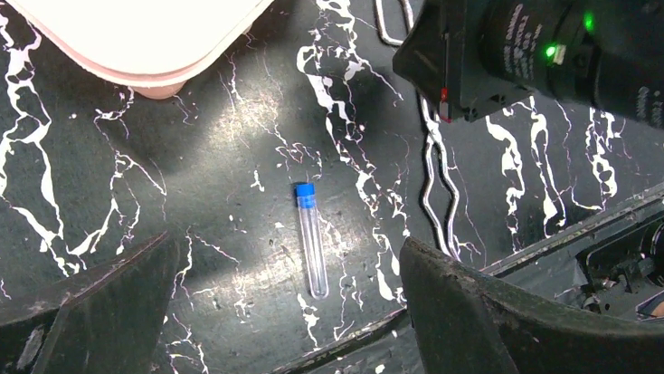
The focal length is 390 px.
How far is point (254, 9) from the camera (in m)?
0.13
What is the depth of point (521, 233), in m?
0.34
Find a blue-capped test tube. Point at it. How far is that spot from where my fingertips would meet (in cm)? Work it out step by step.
Where the fingertips would meet: pixel (286, 245), depth ≈ 14.9 cm
Blue-capped test tube: pixel (305, 189), depth ≈ 28.1 cm
Forward = object depth − fingertip depth = 28.1 − 14.9 = 13.2 cm
Right of the fingertips ≈ 1.2 cm
Down from the fingertips ≈ -2.3 cm
Distance = √(forward² + right² + down²) = √(13.2² + 1.2² + (-2.3)²) = 13.5 cm
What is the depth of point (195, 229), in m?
0.26
